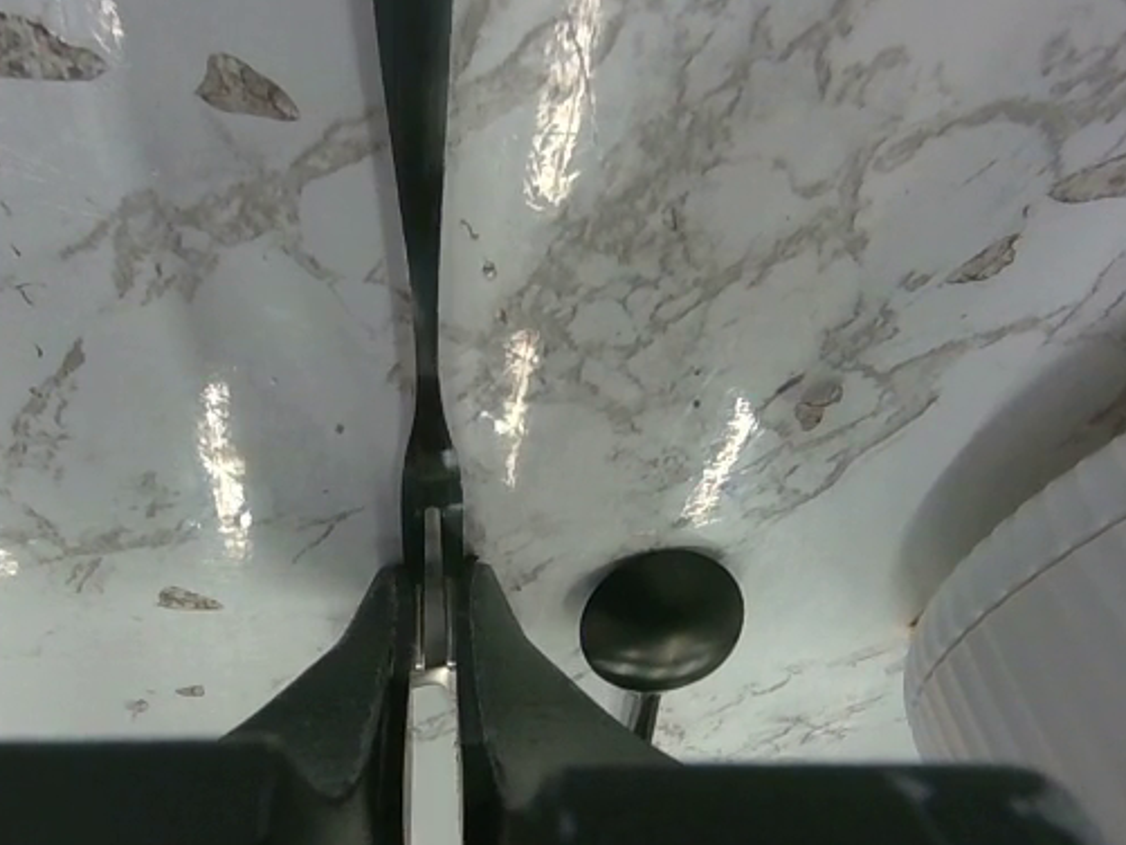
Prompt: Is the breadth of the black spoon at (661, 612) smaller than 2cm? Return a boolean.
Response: False

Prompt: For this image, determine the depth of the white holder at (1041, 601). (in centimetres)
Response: 12.0cm.

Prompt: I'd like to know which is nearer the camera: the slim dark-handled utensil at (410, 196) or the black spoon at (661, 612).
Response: The slim dark-handled utensil.

